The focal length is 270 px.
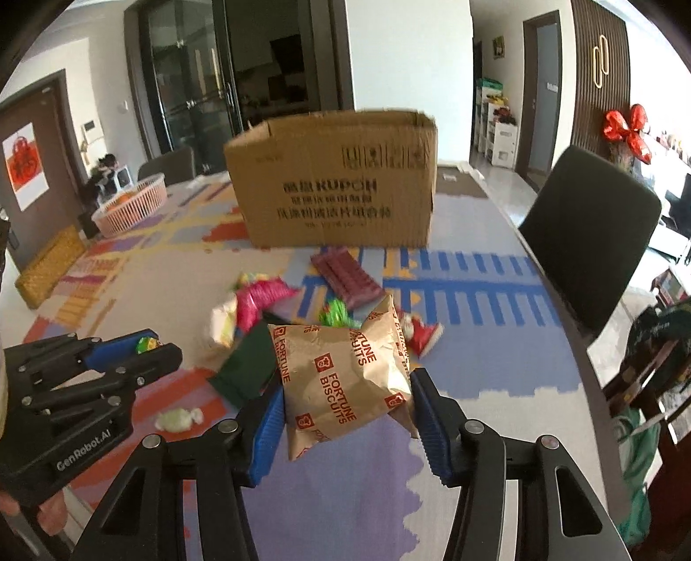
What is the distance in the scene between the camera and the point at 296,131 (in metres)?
0.37

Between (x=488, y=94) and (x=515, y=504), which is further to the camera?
(x=488, y=94)

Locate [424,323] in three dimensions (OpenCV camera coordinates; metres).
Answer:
(0.072, 0.038, 0.240)

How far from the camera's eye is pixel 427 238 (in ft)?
1.03

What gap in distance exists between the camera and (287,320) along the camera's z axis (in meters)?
0.26

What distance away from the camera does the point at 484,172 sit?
107.72 inches

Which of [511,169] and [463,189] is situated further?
[511,169]

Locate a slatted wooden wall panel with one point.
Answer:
(599, 71)

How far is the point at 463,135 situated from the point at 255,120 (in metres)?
2.92

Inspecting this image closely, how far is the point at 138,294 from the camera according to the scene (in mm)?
321

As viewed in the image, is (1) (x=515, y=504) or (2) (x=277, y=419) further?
(1) (x=515, y=504)

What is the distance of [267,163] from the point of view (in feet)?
0.88

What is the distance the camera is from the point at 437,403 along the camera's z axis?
0.263 feet

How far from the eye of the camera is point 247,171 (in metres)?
0.28

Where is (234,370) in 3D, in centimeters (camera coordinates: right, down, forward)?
(-9.4, 7.4, 20.7)

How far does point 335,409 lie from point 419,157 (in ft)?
0.79

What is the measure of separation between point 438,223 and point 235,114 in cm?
161.2

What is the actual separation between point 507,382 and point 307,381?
177 millimetres
